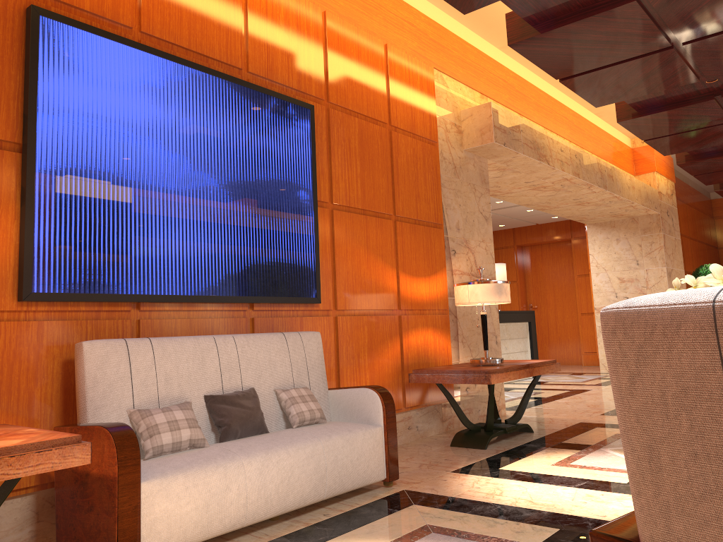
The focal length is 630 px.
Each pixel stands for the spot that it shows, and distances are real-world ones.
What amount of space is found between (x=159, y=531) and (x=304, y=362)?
149cm

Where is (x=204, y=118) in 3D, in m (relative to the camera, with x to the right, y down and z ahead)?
(-0.96, -0.77, 3.81)

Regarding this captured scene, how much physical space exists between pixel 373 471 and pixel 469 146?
3.83 metres

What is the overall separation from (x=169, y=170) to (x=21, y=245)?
92 cm

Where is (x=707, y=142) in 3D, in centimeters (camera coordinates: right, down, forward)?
(476, -142, 861)

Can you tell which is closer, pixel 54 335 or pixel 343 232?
pixel 54 335

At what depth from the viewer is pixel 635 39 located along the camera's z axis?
5.33 meters

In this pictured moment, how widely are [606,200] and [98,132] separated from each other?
807 centimetres

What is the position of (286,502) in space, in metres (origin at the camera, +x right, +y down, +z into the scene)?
(-0.37, 1.25, 3.04)

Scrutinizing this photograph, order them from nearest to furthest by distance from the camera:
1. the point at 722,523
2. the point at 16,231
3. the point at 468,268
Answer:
the point at 722,523 < the point at 16,231 < the point at 468,268

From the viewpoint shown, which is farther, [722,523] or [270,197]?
[270,197]

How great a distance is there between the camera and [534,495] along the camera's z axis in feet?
11.1

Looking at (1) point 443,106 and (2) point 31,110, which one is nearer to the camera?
(2) point 31,110

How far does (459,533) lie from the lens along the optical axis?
2818 mm

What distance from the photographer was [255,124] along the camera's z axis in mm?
4132

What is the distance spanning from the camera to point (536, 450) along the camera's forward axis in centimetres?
459

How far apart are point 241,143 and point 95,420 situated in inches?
75.8

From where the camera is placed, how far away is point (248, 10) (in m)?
4.28

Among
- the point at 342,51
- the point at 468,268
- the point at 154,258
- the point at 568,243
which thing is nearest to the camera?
the point at 154,258

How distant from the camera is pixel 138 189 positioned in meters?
3.40

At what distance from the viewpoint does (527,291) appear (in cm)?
1422

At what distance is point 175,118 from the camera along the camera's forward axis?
364cm

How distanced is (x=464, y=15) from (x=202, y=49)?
11.8ft
